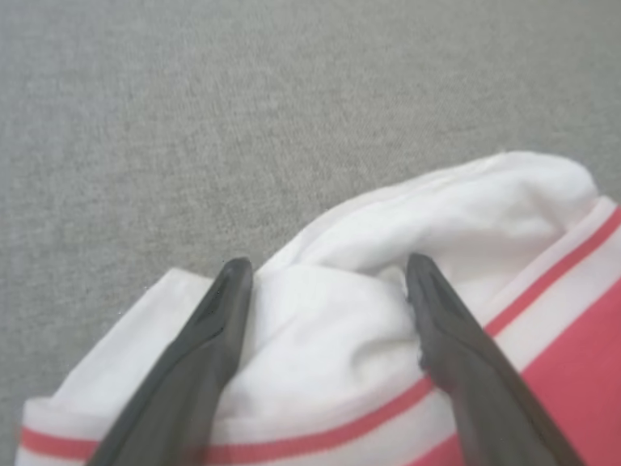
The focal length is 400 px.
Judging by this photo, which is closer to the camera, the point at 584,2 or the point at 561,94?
the point at 561,94

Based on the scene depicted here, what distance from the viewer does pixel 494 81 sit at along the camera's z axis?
6.20 inches

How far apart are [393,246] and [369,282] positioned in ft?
0.039

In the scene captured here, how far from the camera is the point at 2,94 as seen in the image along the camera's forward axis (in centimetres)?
12.9

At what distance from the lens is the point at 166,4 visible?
0.544ft

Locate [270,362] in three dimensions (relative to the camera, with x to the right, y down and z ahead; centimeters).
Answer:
(-0.8, 2.7, 8.3)

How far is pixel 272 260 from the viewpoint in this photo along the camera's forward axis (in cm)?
10.6

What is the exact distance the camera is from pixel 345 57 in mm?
156

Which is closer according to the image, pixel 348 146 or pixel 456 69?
pixel 348 146

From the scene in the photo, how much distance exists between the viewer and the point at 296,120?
0.134 metres

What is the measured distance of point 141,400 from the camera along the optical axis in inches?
2.58

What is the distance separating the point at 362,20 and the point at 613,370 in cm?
16.0

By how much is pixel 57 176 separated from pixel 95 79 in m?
0.043

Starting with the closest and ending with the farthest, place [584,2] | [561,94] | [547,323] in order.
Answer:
[547,323], [561,94], [584,2]

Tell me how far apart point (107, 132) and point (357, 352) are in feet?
0.329

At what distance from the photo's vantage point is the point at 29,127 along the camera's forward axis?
122mm

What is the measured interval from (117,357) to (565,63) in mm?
207

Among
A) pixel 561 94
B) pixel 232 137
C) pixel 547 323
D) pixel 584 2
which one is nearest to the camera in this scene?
pixel 547 323

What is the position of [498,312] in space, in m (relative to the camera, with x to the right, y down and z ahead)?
(0.048, 0.020, 0.099)

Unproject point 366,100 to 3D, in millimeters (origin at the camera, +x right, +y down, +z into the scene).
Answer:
(21, -48, 143)

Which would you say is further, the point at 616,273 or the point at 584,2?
the point at 584,2

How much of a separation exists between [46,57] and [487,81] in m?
0.166

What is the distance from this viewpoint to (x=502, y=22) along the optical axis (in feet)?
0.610
